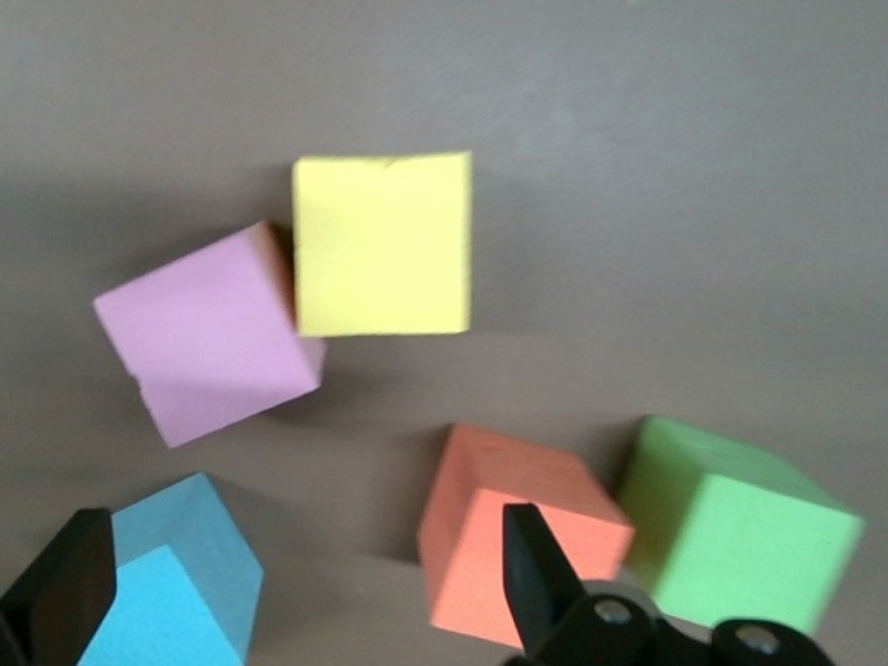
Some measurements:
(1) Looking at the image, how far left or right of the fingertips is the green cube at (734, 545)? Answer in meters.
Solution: Roughly 0.154 meters to the right for the green cube at (734, 545).
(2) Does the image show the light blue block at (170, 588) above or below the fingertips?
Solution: The light blue block at (170, 588) appears below the fingertips in the image.
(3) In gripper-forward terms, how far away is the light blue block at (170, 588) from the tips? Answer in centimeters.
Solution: About 7.2 centimeters along the axis.
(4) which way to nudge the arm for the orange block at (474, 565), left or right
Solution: Going by the photo, right.
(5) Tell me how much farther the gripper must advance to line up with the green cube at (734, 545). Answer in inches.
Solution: Estimated 2.9 inches.
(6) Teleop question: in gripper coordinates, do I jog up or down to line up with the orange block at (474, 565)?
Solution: In the end effector's frame, the vertical direction toward the orange block at (474, 565) is down.
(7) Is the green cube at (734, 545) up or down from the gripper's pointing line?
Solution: To aim directly at the green cube at (734, 545), the end effector must shift, in its own frame, down.
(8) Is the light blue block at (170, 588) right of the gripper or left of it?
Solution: Left, no doubt.
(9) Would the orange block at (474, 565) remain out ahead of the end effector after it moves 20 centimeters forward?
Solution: No
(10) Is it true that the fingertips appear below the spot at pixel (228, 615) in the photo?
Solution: No.
